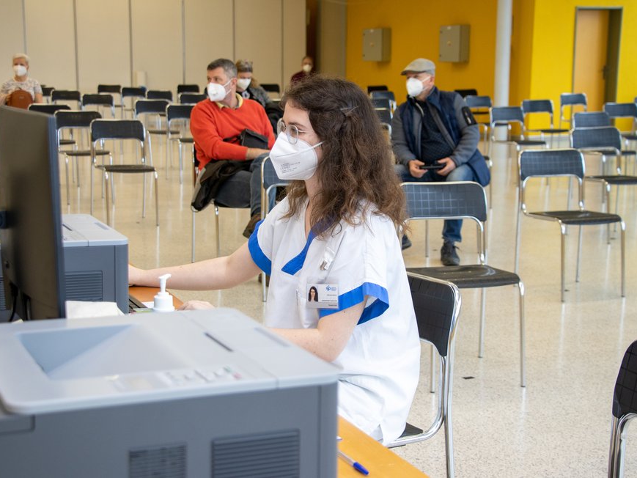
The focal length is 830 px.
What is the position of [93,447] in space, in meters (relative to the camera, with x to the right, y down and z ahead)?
(-0.21, 0.20, 0.78)

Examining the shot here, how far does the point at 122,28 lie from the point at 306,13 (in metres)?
4.06

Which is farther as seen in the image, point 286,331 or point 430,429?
point 430,429

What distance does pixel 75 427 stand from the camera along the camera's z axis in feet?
2.51

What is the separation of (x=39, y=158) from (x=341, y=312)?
756 millimetres

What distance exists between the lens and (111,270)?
1.68m

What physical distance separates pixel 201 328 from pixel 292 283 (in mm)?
810

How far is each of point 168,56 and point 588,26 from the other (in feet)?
24.7

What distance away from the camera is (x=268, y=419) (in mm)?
841

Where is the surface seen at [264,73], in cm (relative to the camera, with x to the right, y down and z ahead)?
(-109, -331, 1656)

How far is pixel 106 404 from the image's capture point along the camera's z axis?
77 centimetres

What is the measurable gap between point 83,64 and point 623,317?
12.7 metres

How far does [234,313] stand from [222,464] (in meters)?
0.27

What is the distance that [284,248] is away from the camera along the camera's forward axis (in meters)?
1.86

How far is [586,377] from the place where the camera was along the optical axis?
10.9 ft

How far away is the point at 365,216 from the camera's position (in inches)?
68.7

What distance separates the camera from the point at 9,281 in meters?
1.33

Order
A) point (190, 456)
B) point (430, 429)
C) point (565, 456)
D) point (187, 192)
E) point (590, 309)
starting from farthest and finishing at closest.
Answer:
point (187, 192) → point (590, 309) → point (565, 456) → point (430, 429) → point (190, 456)

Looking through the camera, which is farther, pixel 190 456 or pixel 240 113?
pixel 240 113

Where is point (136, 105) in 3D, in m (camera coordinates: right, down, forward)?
(-2.12, -1.56, 9.60)

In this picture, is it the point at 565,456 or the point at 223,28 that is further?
the point at 223,28

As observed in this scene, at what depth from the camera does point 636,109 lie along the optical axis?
970 cm

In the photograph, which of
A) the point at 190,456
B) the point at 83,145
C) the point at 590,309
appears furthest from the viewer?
the point at 83,145
